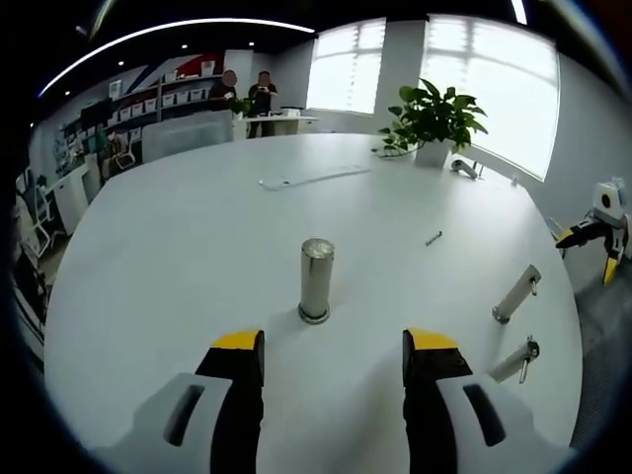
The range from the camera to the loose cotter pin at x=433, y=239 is 0.264 m.
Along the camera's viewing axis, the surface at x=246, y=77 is 3.500 m out.
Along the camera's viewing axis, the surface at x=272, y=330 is 0.142 m out.
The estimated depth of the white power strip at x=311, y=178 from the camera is 0.408 m.
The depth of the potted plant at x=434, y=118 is 0.612 m.
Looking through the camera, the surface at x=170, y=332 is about 0.119 m away.
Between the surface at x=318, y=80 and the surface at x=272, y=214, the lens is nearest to the surface at x=272, y=214.
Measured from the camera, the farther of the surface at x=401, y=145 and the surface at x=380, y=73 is the surface at x=380, y=73.
